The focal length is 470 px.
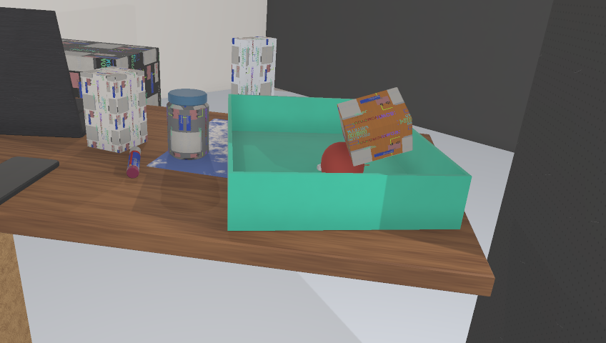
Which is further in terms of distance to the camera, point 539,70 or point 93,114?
point 539,70

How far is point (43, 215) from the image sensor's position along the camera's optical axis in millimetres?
568

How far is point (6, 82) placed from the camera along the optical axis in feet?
2.493

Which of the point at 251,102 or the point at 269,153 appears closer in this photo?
the point at 269,153

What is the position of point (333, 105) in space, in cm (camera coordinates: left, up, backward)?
(-6.1, 13.2, -93.4)

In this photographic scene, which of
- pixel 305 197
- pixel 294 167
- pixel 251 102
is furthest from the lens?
pixel 251 102

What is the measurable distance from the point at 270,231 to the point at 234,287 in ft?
4.684

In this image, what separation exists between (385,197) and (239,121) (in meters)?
0.430

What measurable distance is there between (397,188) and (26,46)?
0.604 metres

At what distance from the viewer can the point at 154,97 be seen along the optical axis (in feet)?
7.691

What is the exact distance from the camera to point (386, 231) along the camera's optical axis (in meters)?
0.596

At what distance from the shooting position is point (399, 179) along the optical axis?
0.570m

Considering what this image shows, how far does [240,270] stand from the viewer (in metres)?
2.037

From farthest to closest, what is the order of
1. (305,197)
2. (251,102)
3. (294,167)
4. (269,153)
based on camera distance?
1. (251,102)
2. (269,153)
3. (294,167)
4. (305,197)

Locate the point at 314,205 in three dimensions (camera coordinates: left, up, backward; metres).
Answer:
(-0.014, -0.041, -0.567)

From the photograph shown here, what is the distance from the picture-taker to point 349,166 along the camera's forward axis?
66.3 cm

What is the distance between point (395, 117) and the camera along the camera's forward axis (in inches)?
23.77

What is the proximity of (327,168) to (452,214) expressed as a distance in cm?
18.3

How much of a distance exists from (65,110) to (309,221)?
49.7 cm

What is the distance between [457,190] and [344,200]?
14.6 cm

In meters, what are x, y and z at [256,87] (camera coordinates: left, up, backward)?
(0.094, 0.170, -0.951)

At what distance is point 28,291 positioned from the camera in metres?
1.805

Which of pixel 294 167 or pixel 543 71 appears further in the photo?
pixel 543 71
